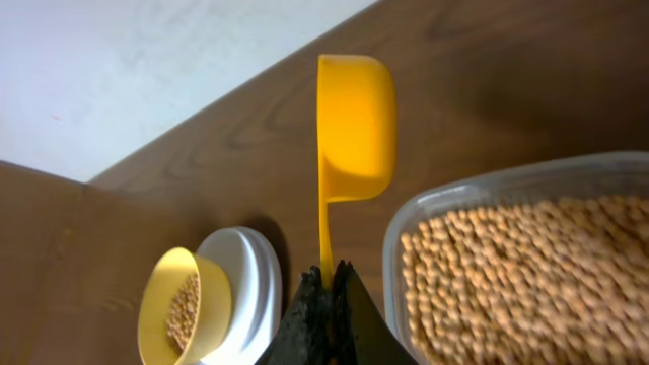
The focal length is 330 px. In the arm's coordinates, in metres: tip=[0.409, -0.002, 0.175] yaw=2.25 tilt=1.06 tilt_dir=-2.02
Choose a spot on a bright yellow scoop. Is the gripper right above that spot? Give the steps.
Bright yellow scoop: at (357, 102)
Spot straight below the gripper: (457, 327)
Offset right in the picture: about 0.016 m (measured in the arm's xy plane; from this camera angle, the point appears left of the landing spot)
Offset up in the picture: about 0.064 m
Picture right, in the arm's axes = (cos(yaw), sin(yaw)) = (cos(2.25), sin(2.25)) = (-0.628, 0.778)
Picture up, in the arm's axes = (-sin(yaw), cos(yaw)) = (-0.778, -0.628)
Move = offset right * picture right + offset up * picture up = 0.016 * (-0.628, 0.778) + 0.064 * (-0.778, -0.628) = (-0.060, -0.028) m
Goal = tip + move = (0.409, -0.002) + (-0.060, -0.028) = (0.349, -0.030) m
Distance to move = sqrt((-0.060)^2 + (-0.028)^2) = 0.066 m
Lined up (within 0.02 m)? 0.066 >= 0.02, so no
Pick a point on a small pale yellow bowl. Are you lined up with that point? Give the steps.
Small pale yellow bowl: at (178, 264)
Spot straight below the gripper: (457, 327)
Offset right in the picture: about -0.288 m
Offset up in the picture: about 0.072 m
Picture right, in the arm's axes = (cos(yaw), sin(yaw)) = (cos(2.25), sin(2.25)) = (-0.628, 0.778)
Picture up, in the arm's axes = (-sin(yaw), cos(yaw)) = (-0.778, -0.628)
Move = offset right * picture right + offset up * picture up = -0.288 * (-0.628, 0.778) + 0.072 * (-0.778, -0.628) = (0.125, -0.269) m
Goal = tip + move = (0.409, -0.002) + (0.125, -0.269) = (0.534, -0.271) m
Distance to move = sqrt(0.125^2 + (-0.269)^2) = 0.297 m
Lined up (within 0.02 m)? 0.297 >= 0.02, so no
